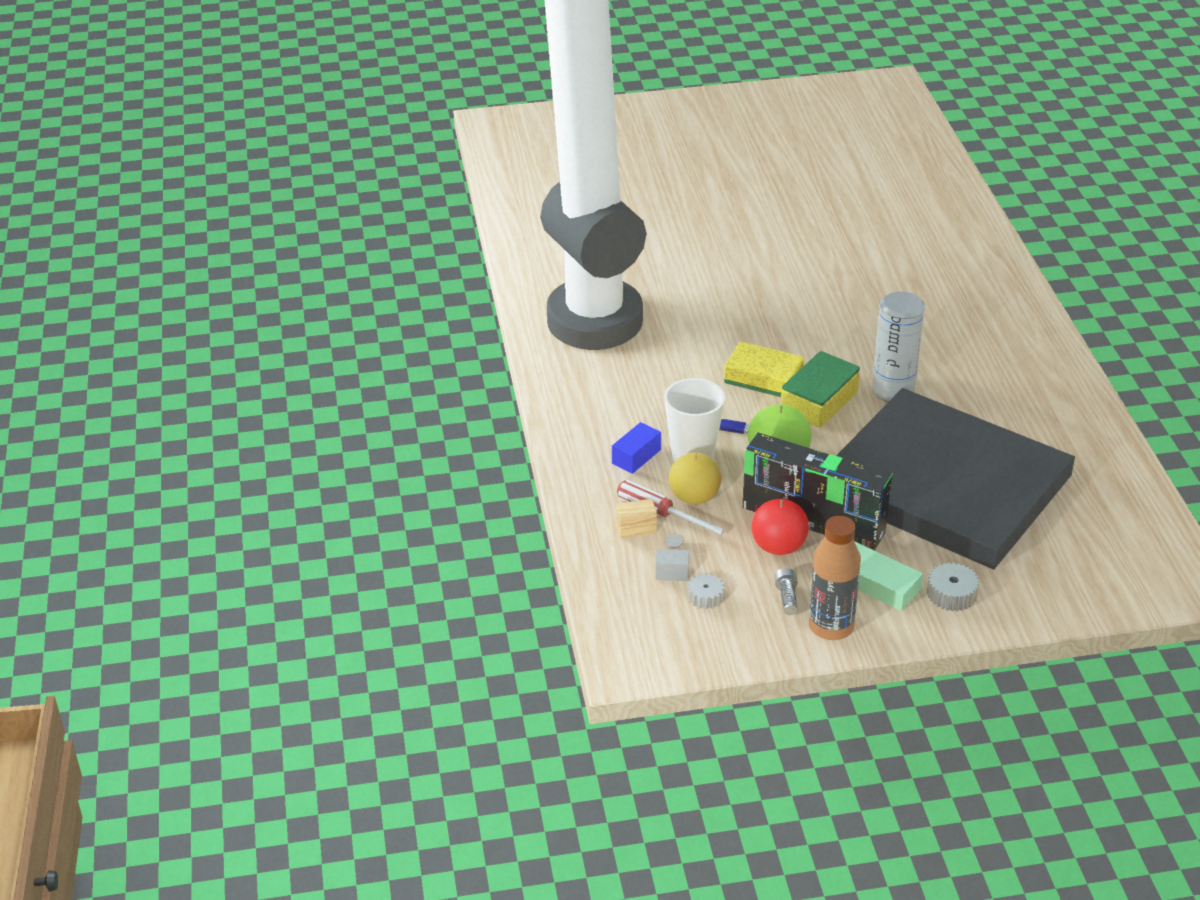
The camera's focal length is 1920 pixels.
Can you tell how far the gear seen at (x=953, y=587) is from the camera? I need it in meters. Leave out the unit. 2.05
Range to the sponge seen at (x=761, y=368)? I need it in meters. Leave out the unit. 2.35
Answer this for the image: the bottle seen at (x=835, y=581) closer to the camera than point (x=577, y=253)? Yes or no? Yes.
Quick one: the box seen at (x=817, y=486) nearer the lens than point (x=479, y=587)? Yes or no? Yes.
Between the bottle seen at (x=835, y=581) and point (x=912, y=307), what's the distance? I need it in meters. Leave out the unit. 0.44
Say the depth of point (x=895, y=636). I need it in meters. Leave out the unit. 2.03
